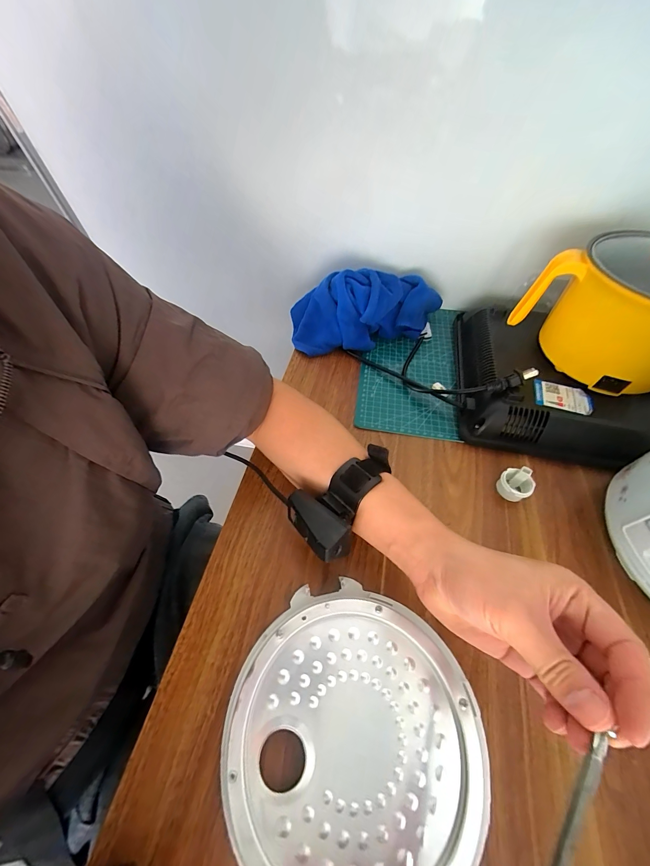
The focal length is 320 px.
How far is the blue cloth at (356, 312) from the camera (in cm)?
50.7
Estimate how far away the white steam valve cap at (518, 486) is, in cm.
37.5
